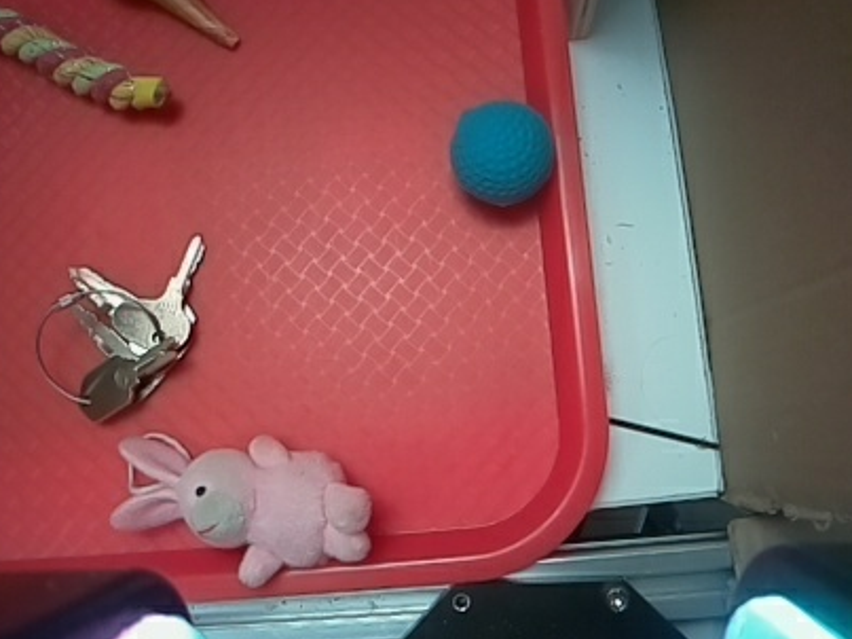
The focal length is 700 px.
Question: Would nudging the camera leftward bring the pink plush bunny at (250, 504) closer to the middle of the view?
Answer: yes

Question: If I push the pink plush bunny at (250, 504) from its right side, will it move away from the centre or toward the centre of the photo?
Answer: away from the centre

Question: If you slide a sheet of paper down over the printed photo from its top edge, which of the blue ball at (502, 153) or the pink plush bunny at (250, 504) gets hidden first?
Answer: the blue ball

Question: Counting pixel rows from the top of the image, which of the pink plush bunny at (250, 504) or the blue ball at (502, 153) has the lower row index?
Answer: the blue ball

